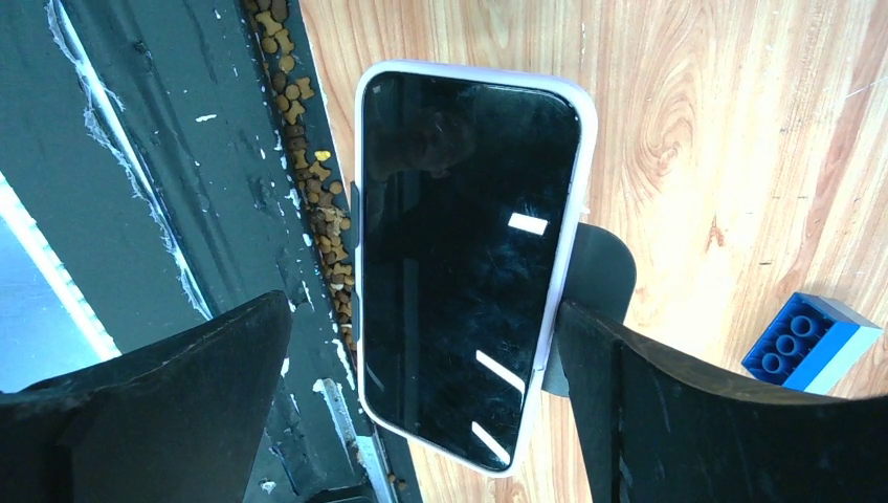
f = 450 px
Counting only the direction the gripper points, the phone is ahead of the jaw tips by 8 mm.
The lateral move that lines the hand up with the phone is 15 mm right.
